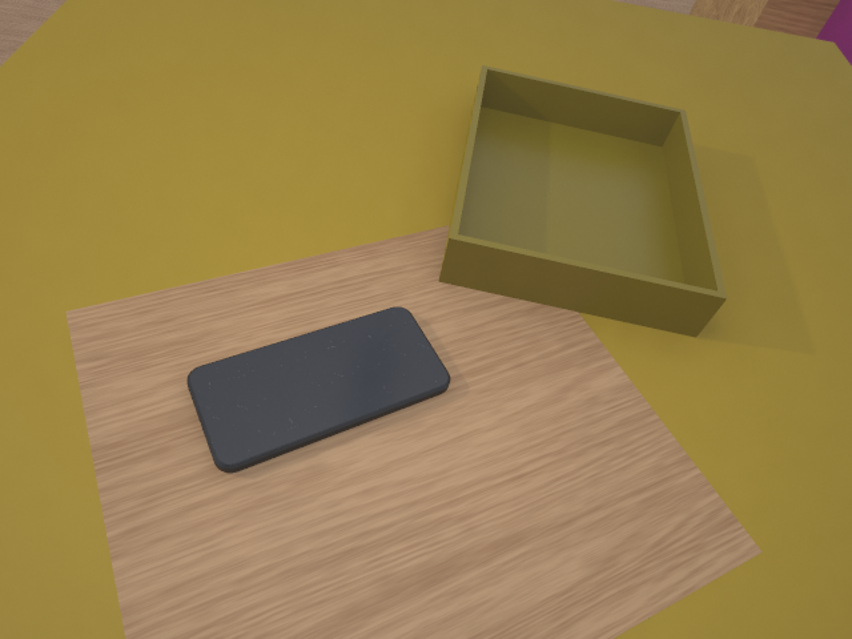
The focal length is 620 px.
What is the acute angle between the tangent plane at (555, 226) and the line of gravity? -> approx. 90 deg
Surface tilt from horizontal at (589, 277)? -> approx. 90 deg
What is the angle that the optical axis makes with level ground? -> approx. 50 deg
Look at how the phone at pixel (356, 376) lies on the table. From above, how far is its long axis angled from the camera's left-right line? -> approx. 28 deg
